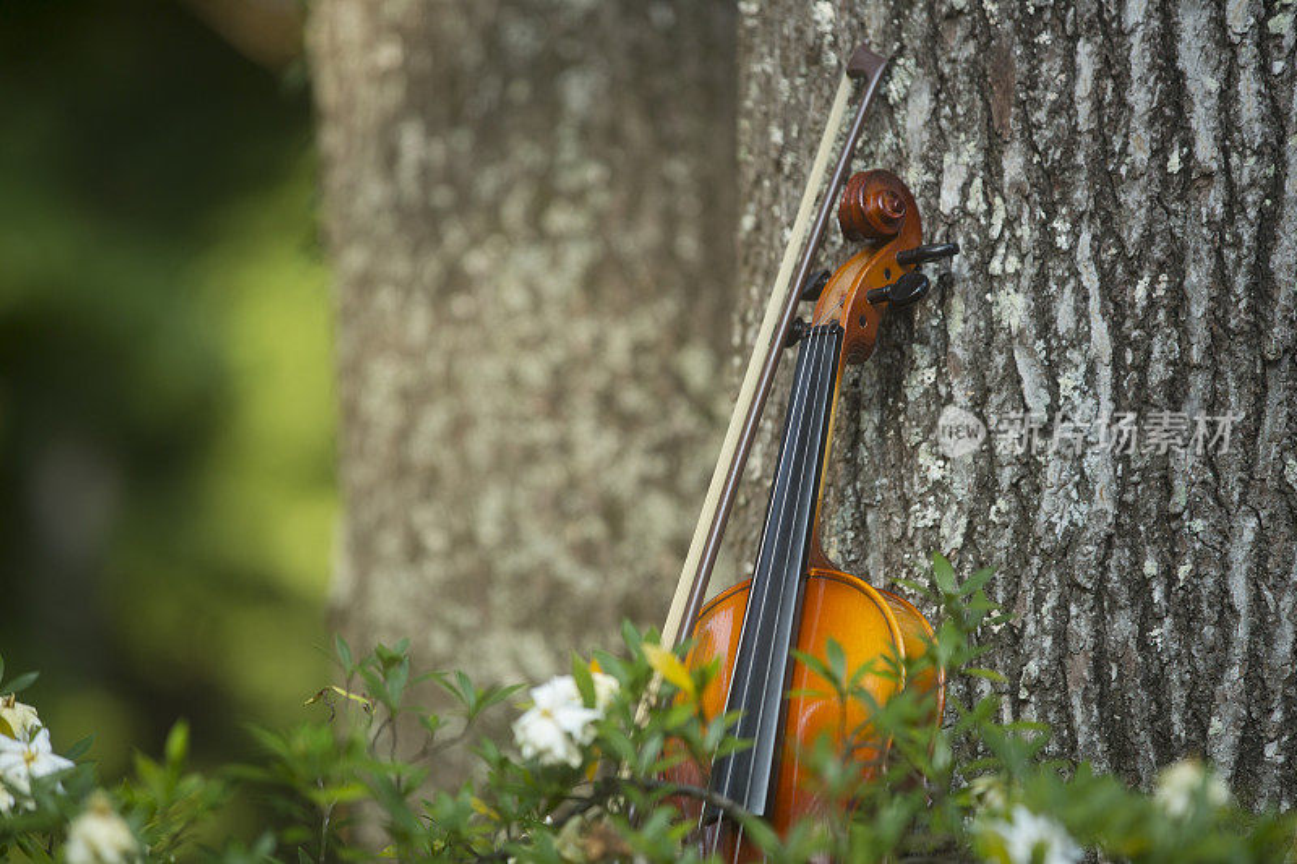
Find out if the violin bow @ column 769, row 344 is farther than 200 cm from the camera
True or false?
False.
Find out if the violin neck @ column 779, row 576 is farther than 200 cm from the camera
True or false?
False.
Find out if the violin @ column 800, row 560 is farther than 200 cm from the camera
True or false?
False.
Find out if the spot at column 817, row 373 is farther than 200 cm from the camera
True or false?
False.
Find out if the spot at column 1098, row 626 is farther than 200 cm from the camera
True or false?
False.
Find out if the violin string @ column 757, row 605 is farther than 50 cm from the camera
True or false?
True.
